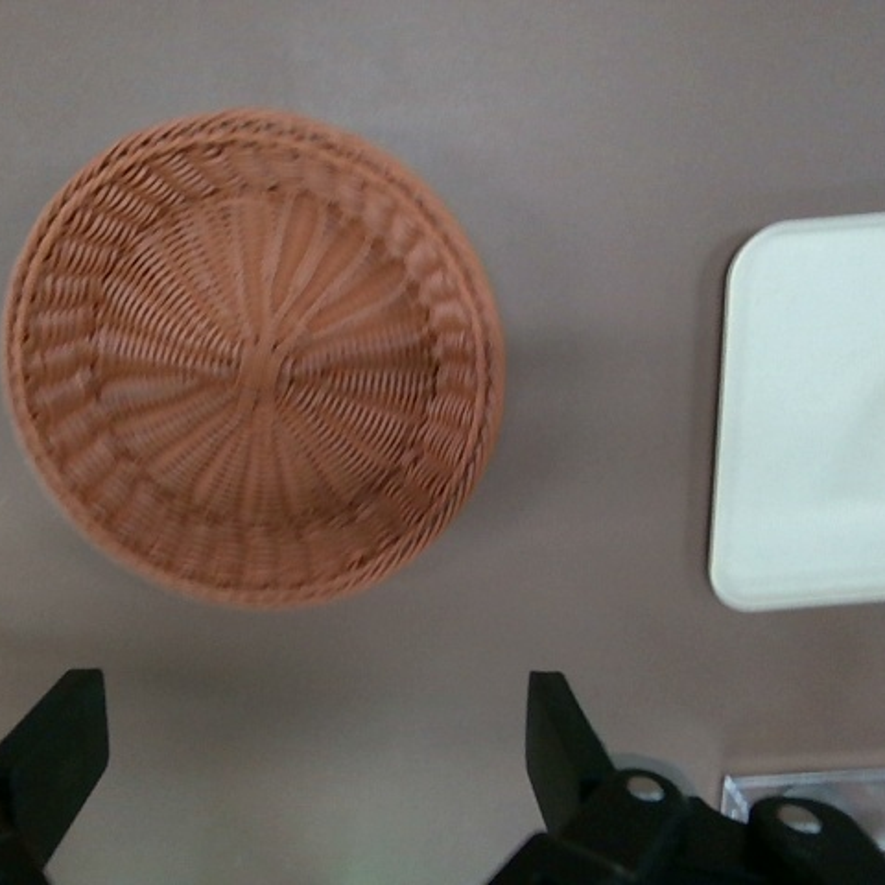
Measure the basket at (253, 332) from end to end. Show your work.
True span ≈ 28.8 cm
Endpoints: (4, 359), (502, 359)
Span in the image = 502 − 4 = 498 px
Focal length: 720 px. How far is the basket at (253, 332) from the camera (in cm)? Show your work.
Distance from the camera = focal length × true span / span in the image = 720 × 28.8 / 498 = 41.6 cm
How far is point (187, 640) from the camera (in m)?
0.535
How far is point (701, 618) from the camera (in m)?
0.527
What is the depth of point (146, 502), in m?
0.474
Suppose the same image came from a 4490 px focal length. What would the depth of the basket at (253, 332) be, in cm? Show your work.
Distance from the camera = focal length × true span / span in the image = 4490 × 28.8 / 498 = 259.7 cm
